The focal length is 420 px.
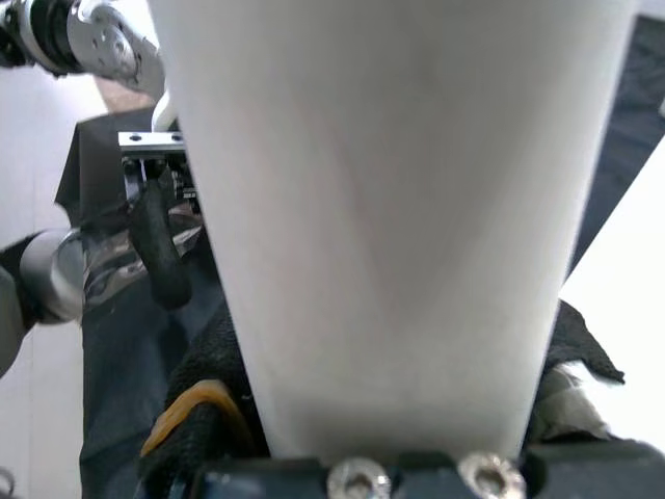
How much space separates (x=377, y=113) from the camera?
43 millimetres

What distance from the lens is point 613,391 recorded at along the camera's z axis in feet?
0.200

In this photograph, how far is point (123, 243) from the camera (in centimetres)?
28.6

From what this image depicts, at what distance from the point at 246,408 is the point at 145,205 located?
5.70 inches

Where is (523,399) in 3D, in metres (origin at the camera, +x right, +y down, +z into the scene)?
(0.028, 0.023, 0.061)

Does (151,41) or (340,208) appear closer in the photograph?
(340,208)

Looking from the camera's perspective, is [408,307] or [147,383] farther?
[147,383]

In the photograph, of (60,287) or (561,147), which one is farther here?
(60,287)

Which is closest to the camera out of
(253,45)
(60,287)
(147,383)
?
(253,45)

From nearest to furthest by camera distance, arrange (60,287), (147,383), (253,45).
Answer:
(253,45) → (147,383) → (60,287)

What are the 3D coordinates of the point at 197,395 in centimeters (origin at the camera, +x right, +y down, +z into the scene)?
(-2.0, 2.2, 6.1)

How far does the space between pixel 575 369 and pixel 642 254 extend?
273 mm

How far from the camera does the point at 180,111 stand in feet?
0.176

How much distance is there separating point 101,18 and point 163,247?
6.99 inches

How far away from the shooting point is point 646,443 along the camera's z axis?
0.060m

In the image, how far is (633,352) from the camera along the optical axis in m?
0.219

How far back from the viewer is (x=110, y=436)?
0.196 metres

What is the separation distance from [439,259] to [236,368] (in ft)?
0.117

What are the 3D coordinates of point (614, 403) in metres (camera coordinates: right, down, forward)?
(0.041, 0.023, 0.061)

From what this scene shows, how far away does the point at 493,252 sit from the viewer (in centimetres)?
5.2

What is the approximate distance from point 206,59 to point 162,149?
163 mm

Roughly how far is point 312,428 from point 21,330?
1.154 feet

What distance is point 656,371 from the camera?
213mm
